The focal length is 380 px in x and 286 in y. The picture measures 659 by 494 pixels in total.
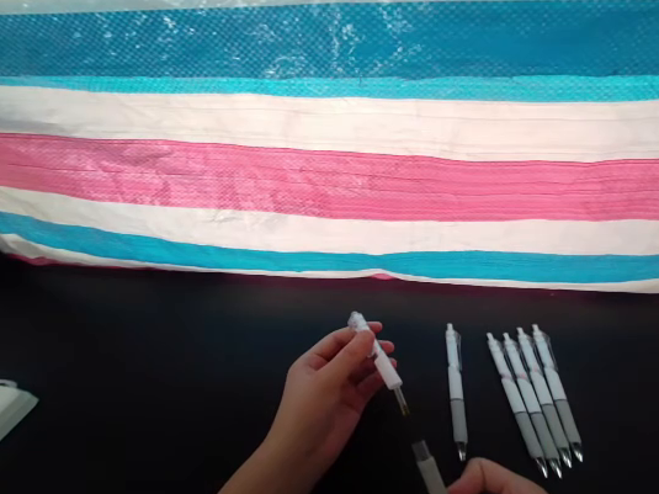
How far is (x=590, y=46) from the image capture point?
158 mm

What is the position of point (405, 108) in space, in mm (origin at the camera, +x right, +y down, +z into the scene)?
(48, -116, 226)

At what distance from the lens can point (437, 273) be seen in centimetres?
38.2

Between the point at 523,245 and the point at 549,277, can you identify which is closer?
the point at 523,245

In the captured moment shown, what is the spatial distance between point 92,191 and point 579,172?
39.6cm

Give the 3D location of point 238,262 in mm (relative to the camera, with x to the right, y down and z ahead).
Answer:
(-88, 18, 421)

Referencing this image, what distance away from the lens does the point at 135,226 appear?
396 millimetres

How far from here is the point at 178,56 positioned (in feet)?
0.769

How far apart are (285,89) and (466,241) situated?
8.41 inches

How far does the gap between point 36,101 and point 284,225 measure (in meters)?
0.235

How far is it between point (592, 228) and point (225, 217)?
308 mm

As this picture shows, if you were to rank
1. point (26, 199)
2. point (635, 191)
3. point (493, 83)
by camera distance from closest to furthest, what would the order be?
point (493, 83) < point (635, 191) < point (26, 199)

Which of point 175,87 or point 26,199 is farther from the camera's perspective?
point 26,199

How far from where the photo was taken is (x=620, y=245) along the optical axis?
297mm

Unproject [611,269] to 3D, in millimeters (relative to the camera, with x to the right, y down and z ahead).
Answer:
(271, 32, 340)

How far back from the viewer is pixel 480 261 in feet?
1.160

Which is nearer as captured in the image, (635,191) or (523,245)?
(635,191)

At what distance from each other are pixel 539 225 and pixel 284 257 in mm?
237

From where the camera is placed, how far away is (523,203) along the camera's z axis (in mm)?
268

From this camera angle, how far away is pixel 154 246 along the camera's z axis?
0.432 m

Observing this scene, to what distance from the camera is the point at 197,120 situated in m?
0.301

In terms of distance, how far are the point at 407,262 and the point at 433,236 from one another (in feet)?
0.192

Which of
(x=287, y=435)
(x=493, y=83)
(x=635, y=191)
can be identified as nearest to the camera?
(x=493, y=83)
